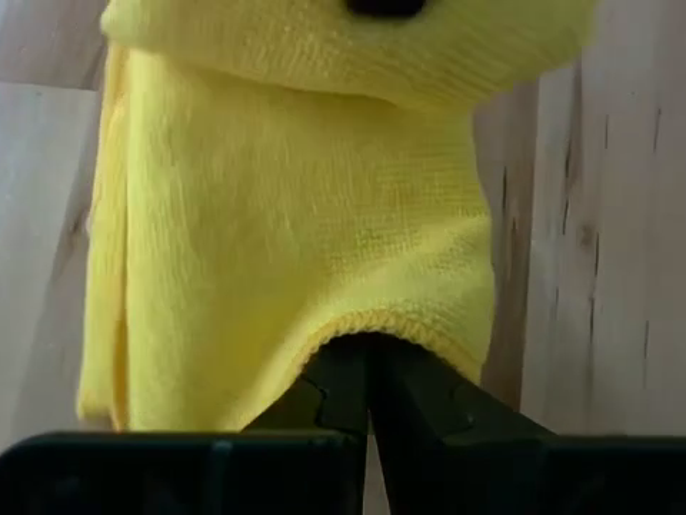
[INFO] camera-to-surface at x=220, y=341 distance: 4.1 inches
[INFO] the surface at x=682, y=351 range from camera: 4.7 inches
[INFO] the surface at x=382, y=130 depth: 4.2 inches
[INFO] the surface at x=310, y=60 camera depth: 3.8 inches
